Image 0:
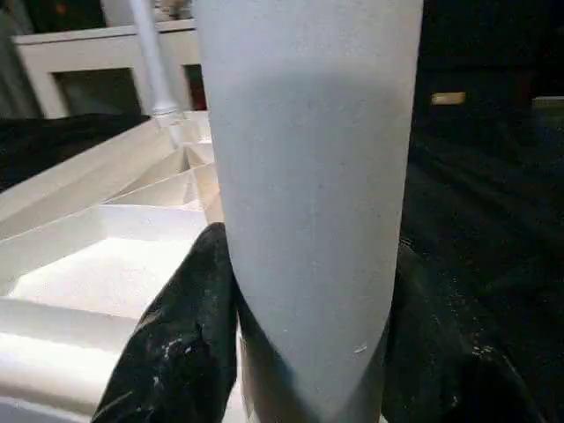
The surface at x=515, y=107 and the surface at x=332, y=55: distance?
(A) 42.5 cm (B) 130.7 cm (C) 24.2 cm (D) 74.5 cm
(D) 74.5 cm

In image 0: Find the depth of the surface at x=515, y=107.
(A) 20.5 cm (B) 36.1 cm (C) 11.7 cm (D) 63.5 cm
(D) 63.5 cm

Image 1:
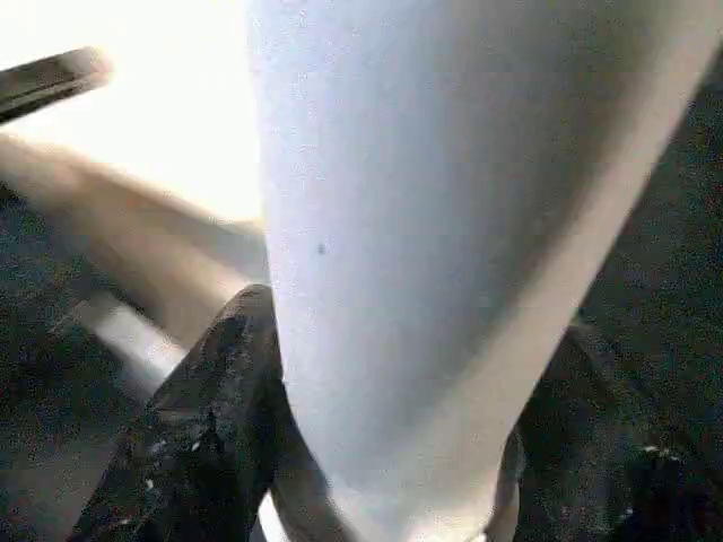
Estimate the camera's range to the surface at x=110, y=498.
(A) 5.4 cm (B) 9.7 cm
(A) 5.4 cm

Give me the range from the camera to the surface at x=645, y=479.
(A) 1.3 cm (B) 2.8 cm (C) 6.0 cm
(C) 6.0 cm

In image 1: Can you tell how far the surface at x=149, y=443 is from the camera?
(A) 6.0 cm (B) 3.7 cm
(A) 6.0 cm

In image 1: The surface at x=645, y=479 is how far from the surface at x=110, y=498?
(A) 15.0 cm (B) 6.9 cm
(B) 6.9 cm

